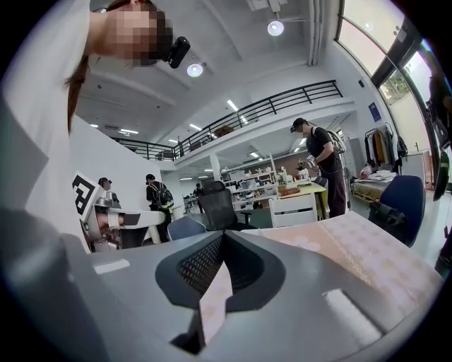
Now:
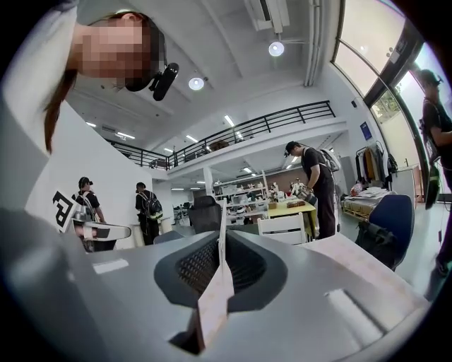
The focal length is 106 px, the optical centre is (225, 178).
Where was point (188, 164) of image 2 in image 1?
[194, 153]
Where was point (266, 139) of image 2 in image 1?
[272, 121]
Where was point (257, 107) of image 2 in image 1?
[260, 89]
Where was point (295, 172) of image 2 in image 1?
[303, 155]
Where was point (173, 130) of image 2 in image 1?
[176, 120]
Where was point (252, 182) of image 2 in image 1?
[260, 167]
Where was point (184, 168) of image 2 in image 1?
[191, 157]
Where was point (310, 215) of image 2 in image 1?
[320, 197]
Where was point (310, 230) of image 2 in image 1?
[321, 211]
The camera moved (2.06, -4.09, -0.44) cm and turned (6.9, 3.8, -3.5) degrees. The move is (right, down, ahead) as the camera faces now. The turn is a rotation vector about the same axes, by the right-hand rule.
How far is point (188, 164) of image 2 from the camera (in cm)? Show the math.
Same point in image 1: (194, 153)
Lens distortion: small
Without the rotation = (194, 153) rotated by (-6.9, -3.8, 3.5) degrees = (188, 164)
Disparity in x = 188 - 188 = 0 px, too small to triangulate
Depth by eye ≈ 432.9 cm
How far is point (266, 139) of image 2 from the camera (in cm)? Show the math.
Same point in image 1: (272, 121)
Lens distortion: too large to triangulate
Depth by eye ≈ 316.0 cm
